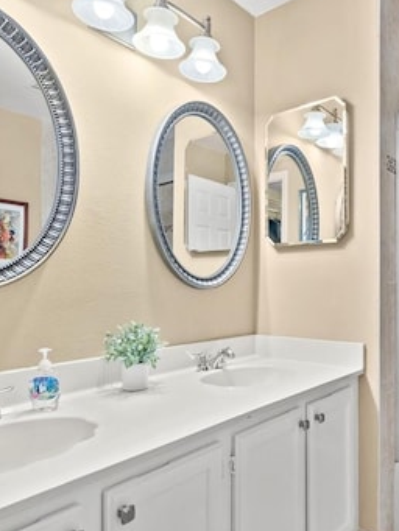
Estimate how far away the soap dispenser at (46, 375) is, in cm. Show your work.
Edge pixels: (44, 347), (44, 410)
True size ≈ 18.7 cm
Apparent size = 410 − 347 = 63 px
Focal length ≈ 430 px
Depth = focal length × true size ÷ apparent size = 430 × 18.7 ÷ 63 = 127.6 cm
